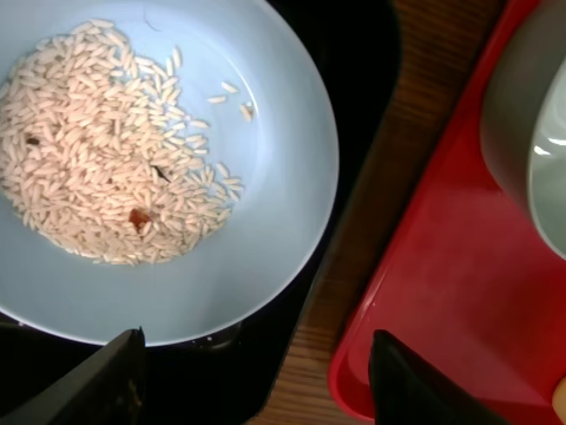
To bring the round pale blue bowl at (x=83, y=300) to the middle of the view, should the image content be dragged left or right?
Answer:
right
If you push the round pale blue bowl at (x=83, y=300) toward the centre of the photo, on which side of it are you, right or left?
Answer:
left
